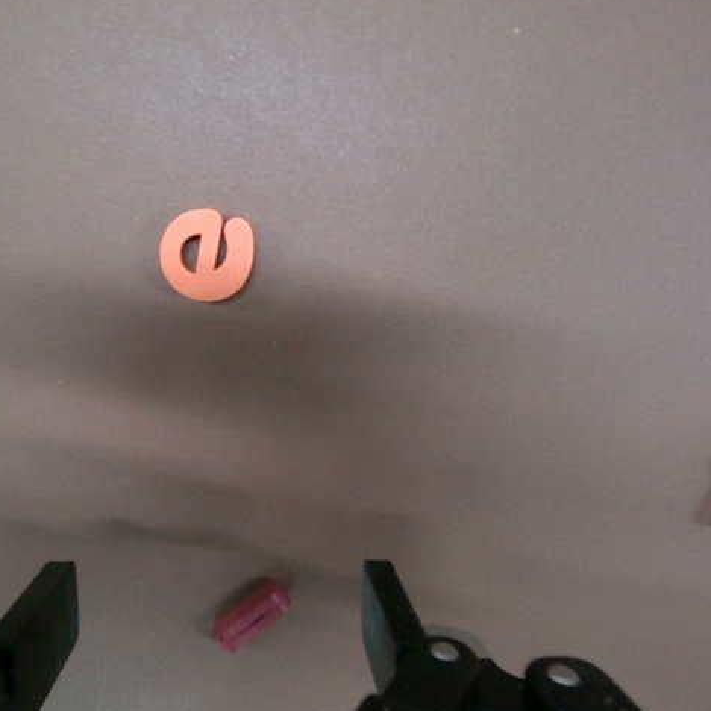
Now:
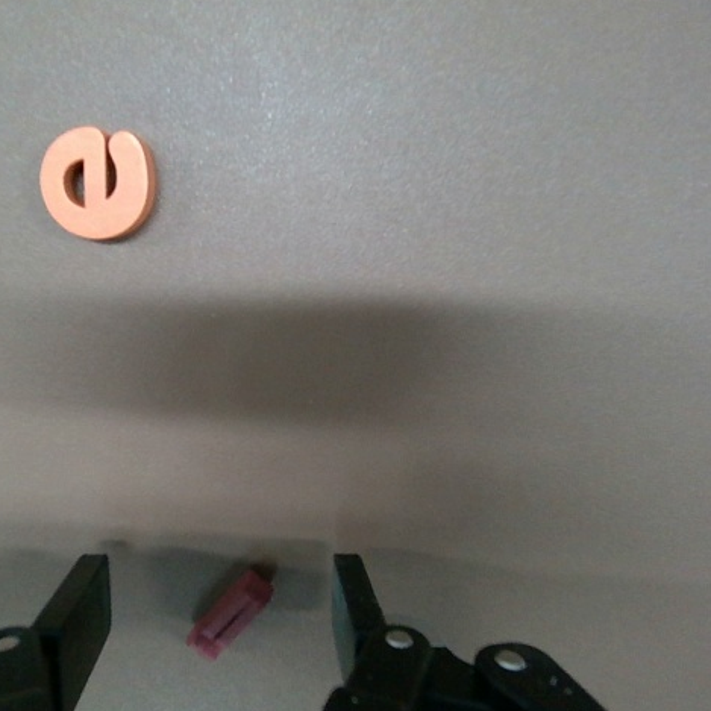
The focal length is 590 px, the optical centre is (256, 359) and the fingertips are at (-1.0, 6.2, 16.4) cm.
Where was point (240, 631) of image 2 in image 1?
[261, 630]
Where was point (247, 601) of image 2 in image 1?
[270, 607]
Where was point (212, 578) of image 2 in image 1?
[236, 583]
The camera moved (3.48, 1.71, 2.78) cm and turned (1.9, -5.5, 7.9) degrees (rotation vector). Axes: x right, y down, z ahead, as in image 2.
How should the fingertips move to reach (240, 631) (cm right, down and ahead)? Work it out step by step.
Same point in image 1: (261, 630)
Lens distortion: small
Without the rotation = (261, 630) rotated by (-1.9, 5.5, -7.9) degrees = (358, 649)
Disparity in x = 358 − 240 = 118 px
Pixels from centre = 358 − 256 = 102 px
Depth = (focal length × move right − pixels from centre × move ahead) ÷ disparity = (590 × 3.48 − 102 × 2.78) ÷ 118 = (2053.2 − 283.56) ÷ 118 = 1769.64 ÷ 118 = 15.0 cm
Right of the camera = (x − centre x) × depth ÷ focal length = (240 − 256) × 15.0 ÷ 590 = -0.4 cm
Down from the camera = (y − centre y) × depth ÷ focal length = (631 − 359) × 15.0 ÷ 590 = 6.9 cm
Offset = (right, down, depth) − fingertips = (-0.4, 6.9, 15.0) − (-1.0, 6.2, 16.4) = (0.6, 0.7, -1.4) cm
Between the fingers? yes
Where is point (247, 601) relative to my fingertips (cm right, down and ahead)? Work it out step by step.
Same point in image 1: (270, 607)
Lens distortion: small
Without the rotation = (270, 607) rotated by (-1.9, 5.5, -7.9) degrees = (364, 625)
Disparity in x = 364 − 247 = 117 px
Pixels from centre = 364 − 256 = 108 px
Depth = (focal length × move right − pixels from centre × move ahead) ÷ disparity = (590 × 3.48 − 108 × 2.78) ÷ 117 = (2053.2 − 300.24) ÷ 117 = 1752.96 ÷ 117 = 15.0 cm
Right of the camera = (x − centre x) × depth ÷ focal length = (247 − 256) × 15.0 ÷ 590 = -0.2 cm
Down from the camera = (y − centre y) × depth ÷ focal length = (601 − 359) × 15.0 ÷ 590 = 6.2 cm
Offset = (right, down, depth) − fingertips = (-0.2, 6.2, 15.0) − (-1.0, 6.2, 16.4) = (0.8, 0.0, -1.4) cm
Between the fingers? yes
